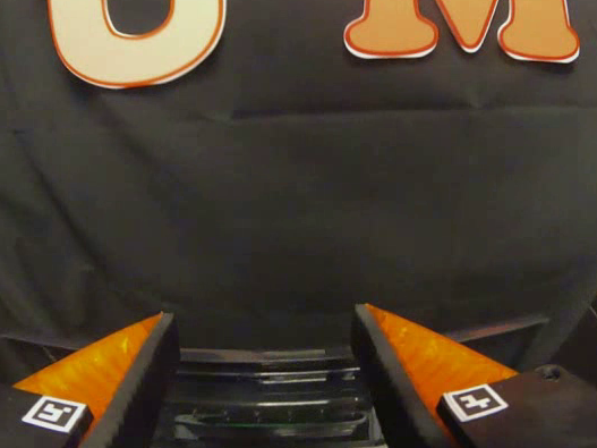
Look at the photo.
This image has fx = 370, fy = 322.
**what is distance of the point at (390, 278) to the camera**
Approximately 64.2 cm.

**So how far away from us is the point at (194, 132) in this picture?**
Approximately 52.3 cm.

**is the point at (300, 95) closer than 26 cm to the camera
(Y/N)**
N.

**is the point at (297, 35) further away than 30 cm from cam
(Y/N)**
Y.

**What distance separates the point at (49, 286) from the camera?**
Approximately 69.5 cm.

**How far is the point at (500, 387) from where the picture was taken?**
Approximately 8.2 cm.

